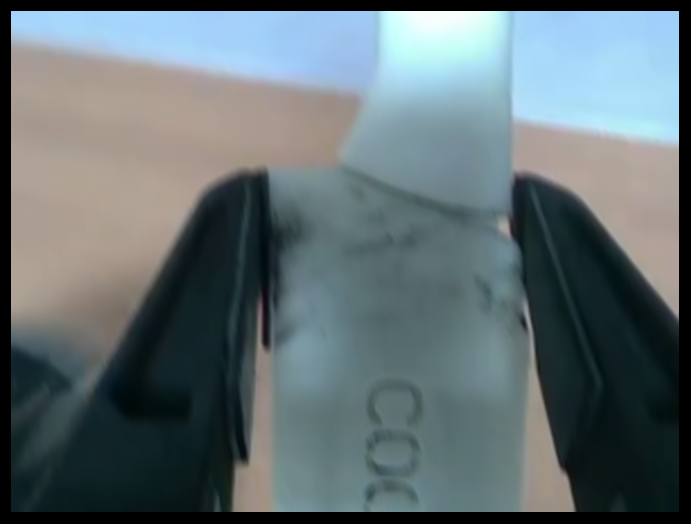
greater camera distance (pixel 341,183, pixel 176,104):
pixel 176,104
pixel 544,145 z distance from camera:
656mm
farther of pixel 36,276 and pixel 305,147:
pixel 305,147
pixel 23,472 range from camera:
272mm
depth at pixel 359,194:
129mm
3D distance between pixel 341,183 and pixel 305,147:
548mm
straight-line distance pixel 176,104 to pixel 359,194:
629mm
